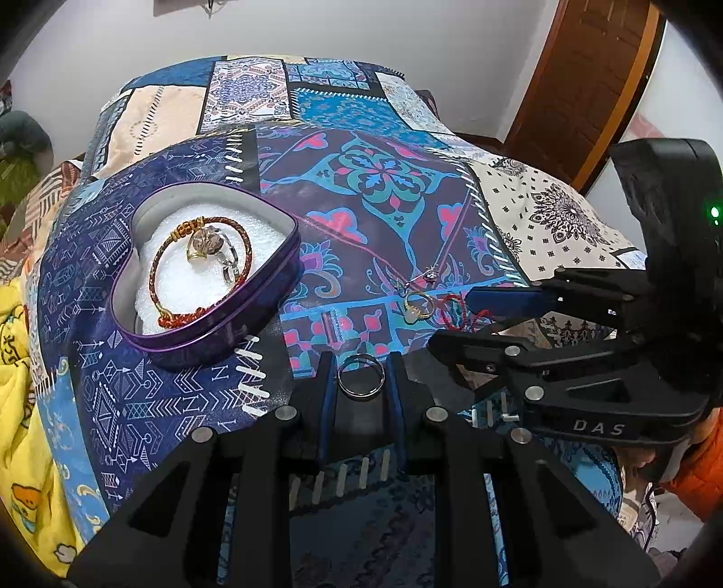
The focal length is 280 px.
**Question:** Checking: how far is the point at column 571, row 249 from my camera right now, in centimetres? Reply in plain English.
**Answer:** It's 20.5 cm away.

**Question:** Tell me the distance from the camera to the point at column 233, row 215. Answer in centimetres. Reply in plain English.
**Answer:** Estimated at 13.6 cm.

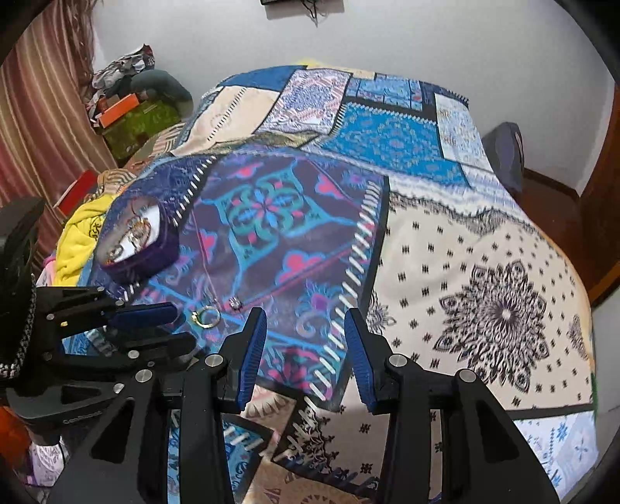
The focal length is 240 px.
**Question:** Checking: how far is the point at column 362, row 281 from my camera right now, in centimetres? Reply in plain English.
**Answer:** It's 18.0 cm away.

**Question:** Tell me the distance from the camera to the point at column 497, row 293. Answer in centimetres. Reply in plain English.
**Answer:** Estimated at 12.6 cm.

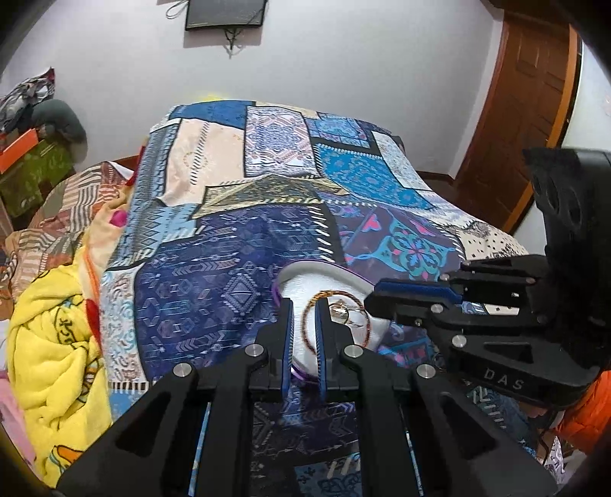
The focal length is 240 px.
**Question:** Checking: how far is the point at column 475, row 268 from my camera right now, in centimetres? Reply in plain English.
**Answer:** It's 13.3 cm away.

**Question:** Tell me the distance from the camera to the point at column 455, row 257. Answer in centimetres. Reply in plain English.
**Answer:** Estimated at 27.3 cm.

